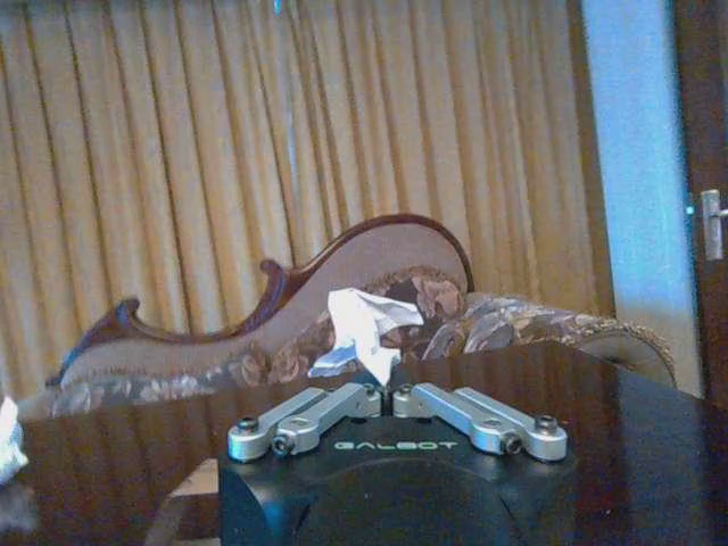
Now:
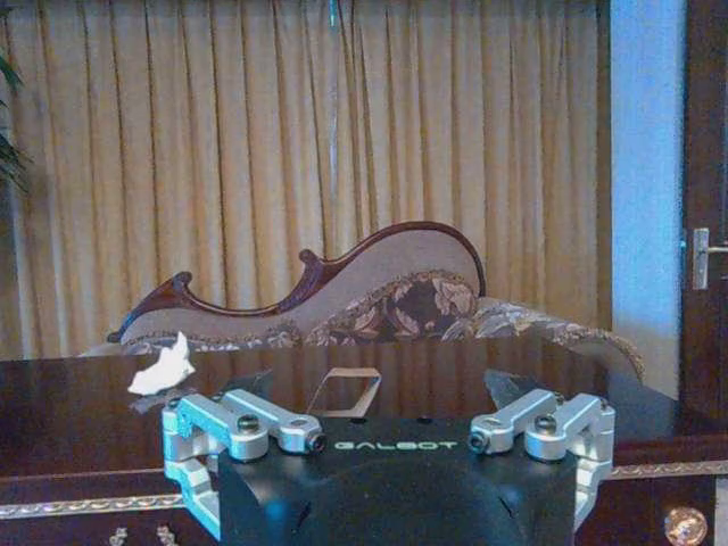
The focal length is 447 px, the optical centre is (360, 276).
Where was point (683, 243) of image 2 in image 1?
[689, 210]
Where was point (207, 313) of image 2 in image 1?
[158, 343]
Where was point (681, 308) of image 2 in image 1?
[695, 284]
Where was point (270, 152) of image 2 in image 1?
[221, 156]
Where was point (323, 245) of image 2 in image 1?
[290, 252]
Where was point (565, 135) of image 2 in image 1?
[542, 110]
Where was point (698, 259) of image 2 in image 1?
[710, 226]
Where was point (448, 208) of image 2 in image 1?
[424, 199]
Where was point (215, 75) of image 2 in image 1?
[152, 76]
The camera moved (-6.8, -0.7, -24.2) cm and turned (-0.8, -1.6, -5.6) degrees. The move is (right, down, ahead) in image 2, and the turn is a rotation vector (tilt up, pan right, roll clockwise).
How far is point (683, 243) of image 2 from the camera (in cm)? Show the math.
Match in image 1: (689, 210)
Lens distortion: small
Without the rotation = (689, 210) rotated by (0.8, 1.6, 5.6) degrees = (715, 236)
Shift in x = 715 - 683 = 32 px
Pixels from centre = 715 - 360 = 355 px
Depth = (focal length * move right - pixels from centre * move ahead) / shift = (447 * (-6.8) - 355 * (-24.2)) / 32 = (-3039.6 - (-8591)) / 32 = 5551.4 / 32 = 173.5 cm
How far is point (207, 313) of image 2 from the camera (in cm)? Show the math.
Match in image 1: (158, 343)
Lens distortion: small
Without the rotation = (158, 343) rotated by (0.8, 1.6, 5.6) degrees = (168, 317)
Shift in x = 168 - 207 = -39 px
Pixels from centre = 168 - 360 = -192 px
Depth = (focal length * move right - pixels from centre * move ahead) / shift = (447 * (-6.8) - (-192) * (-24.2)) / (-39) = (-3039.6 - 4646.4) / (-39) = -7686 / (-39) = 197.1 cm
